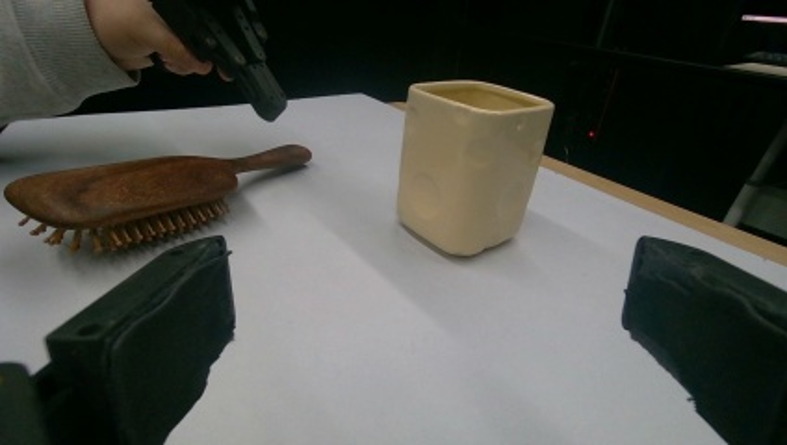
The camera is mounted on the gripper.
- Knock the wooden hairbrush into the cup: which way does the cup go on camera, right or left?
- Right.
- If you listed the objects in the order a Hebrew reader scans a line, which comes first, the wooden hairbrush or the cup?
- The cup.
